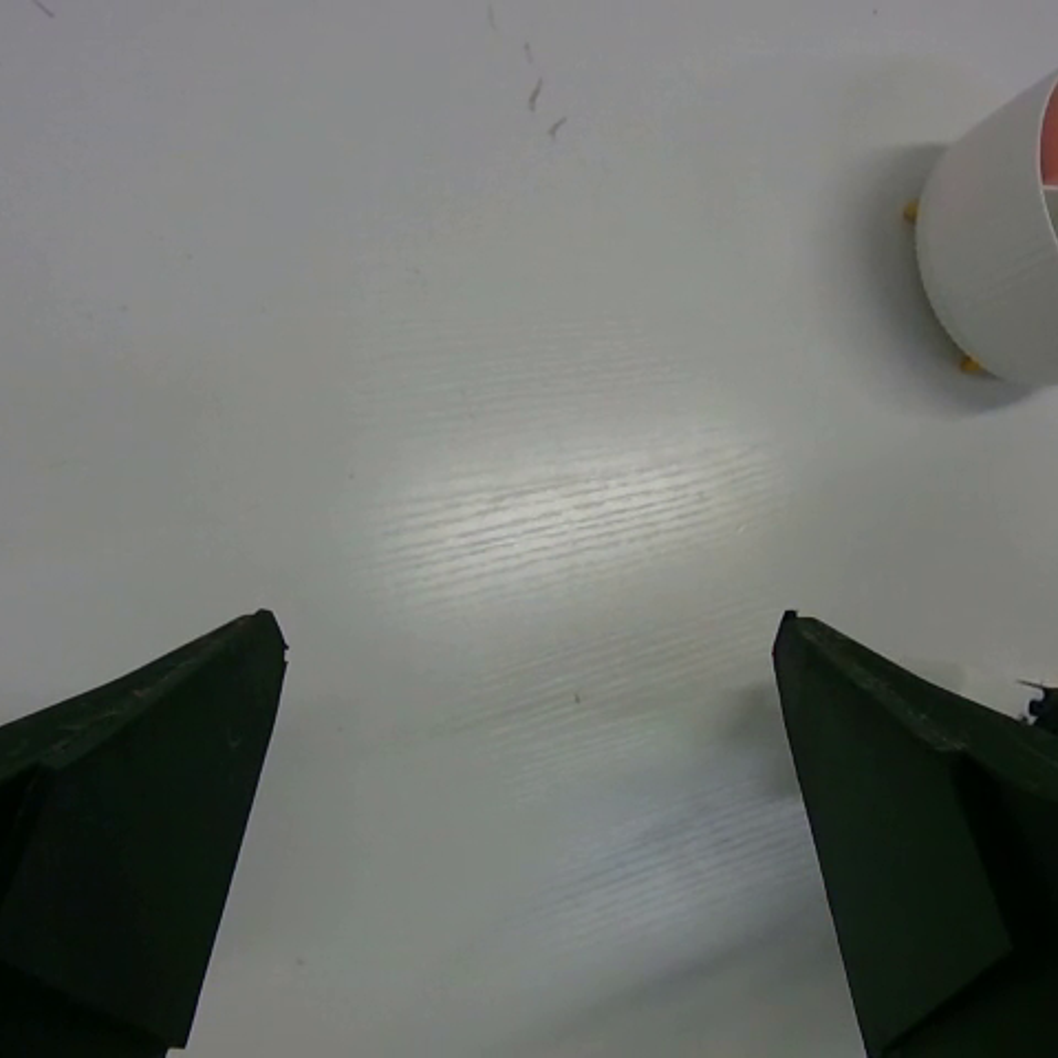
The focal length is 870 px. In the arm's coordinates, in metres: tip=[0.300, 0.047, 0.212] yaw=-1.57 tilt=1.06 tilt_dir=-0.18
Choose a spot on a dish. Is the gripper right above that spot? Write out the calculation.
Dish: pixel (1019, 265)
Spot straight below the gripper: (385, 656)
Error right in the picture ≈ 0.278 m
Error up in the picture ≈ 0.178 m
Picture right, in the arm's axes = (cos(yaw), sin(yaw)) = (cos(-1.57), sin(-1.57)) = (0.001, -1.000)
Picture up, in the arm's axes = (-sin(yaw), cos(yaw)) = (1.000, 0.001)
Move = error right × picture right + error up × picture up = 0.278 × (0.001, -1.000) + 0.178 × (1.000, 0.001) = (0.178, -0.278) m
New position = tip + move = (0.300, 0.047) + (0.178, -0.278) = (0.478, -0.231) m
Distance to move = √(0.178² + (-0.278)²) = 0.330 m
Lined up (within 0.02 m)? 0.330 ≥ 0.02, so no
